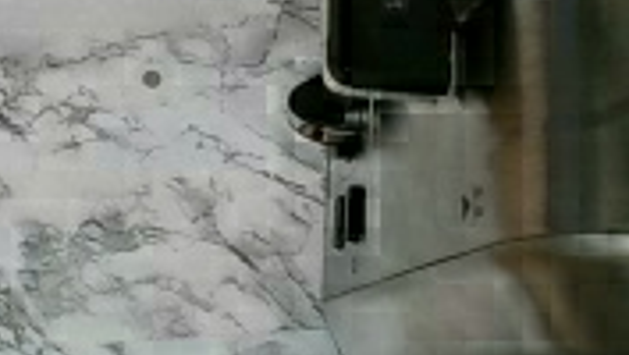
<question>Pixel (143, 271) and pixel (406, 44): which of them is farther from the lens?</question>
<answer>pixel (143, 271)</answer>
<question>Say the depth of pixel (549, 47). Report lengths in cm.</question>
<answer>21.5 centimetres</answer>
<question>how far away is pixel (143, 271) from pixel (367, 40)
Report lengths in cm.</question>
<answer>15.4 centimetres</answer>
<question>Depth reading at pixel (385, 30) in cm?</question>
<answer>22.4 centimetres</answer>
<question>Tell me the distance from the viewpoint to pixel (531, 47). Report lengths in cm.</question>
<answer>21.8 centimetres</answer>
<question>What is the distance between the camera and pixel (481, 118) in cm?</question>
<answer>22.7 centimetres</answer>
<question>Depth of pixel (367, 40) from the viewer in cm?</question>
<answer>22.3 centimetres</answer>
<question>How long would a straight line from pixel (549, 47) to pixel (531, 47) be in cm?</question>
<answer>0.4 centimetres</answer>
